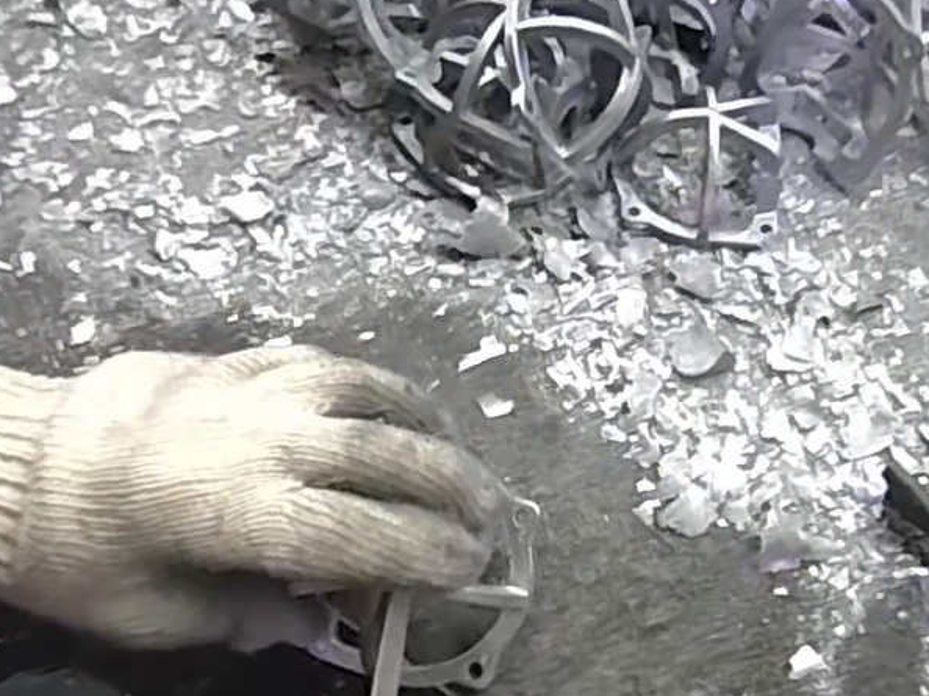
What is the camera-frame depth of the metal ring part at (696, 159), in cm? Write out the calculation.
Edge pixels: (609, 168), (781, 168)
Real span parallel to the image plane ≈ 7.9 cm
Span in pixels = 781 − 609 = 172 px
Focal length ≈ 910 px
Depth = focal length × real span ÷ span in pixels = 910 × 7.9 ÷ 172 = 41.8 cm
